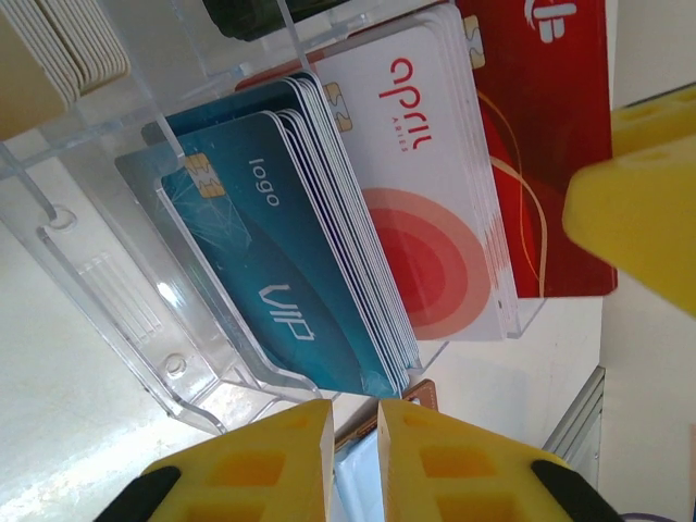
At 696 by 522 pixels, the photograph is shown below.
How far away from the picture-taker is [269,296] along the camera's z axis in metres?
0.117

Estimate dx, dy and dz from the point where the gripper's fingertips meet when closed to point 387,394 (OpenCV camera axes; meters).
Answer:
(0.010, 0.004, 0.030)

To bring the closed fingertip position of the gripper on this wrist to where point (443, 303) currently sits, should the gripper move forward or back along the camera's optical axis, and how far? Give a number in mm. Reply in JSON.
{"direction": "forward", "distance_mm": 28}

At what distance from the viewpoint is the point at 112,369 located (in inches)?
5.46

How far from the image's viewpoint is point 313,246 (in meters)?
0.101

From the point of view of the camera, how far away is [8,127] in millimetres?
87

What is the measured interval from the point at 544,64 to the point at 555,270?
52mm

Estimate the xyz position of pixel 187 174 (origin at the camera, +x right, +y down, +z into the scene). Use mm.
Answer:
(-39, -21, 103)

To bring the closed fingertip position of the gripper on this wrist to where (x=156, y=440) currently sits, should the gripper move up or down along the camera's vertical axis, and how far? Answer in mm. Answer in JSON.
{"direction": "down", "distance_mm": 30}

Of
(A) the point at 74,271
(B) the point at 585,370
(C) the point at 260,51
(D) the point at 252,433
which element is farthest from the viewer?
(B) the point at 585,370

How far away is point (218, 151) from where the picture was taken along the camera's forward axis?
0.096 m

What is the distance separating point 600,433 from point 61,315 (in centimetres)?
77.5

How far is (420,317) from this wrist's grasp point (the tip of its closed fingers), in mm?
42

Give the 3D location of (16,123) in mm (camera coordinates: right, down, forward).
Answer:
(-67, -28, 85)

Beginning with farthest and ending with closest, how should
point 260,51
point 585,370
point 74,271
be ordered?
point 585,370 → point 260,51 → point 74,271

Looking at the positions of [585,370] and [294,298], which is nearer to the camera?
[294,298]

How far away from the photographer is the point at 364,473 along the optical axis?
0.225 meters

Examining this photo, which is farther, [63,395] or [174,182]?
[63,395]

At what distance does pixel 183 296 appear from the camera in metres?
0.153

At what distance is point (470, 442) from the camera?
2.79 inches

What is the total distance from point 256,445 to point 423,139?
0.234ft

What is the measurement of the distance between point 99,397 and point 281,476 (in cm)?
10.4

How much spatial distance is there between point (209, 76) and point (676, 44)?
582 millimetres

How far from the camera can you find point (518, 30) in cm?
8.7

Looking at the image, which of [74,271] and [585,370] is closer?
[74,271]

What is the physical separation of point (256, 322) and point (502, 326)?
0.071 m

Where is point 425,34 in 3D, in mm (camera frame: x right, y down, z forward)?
(16, -45, 85)
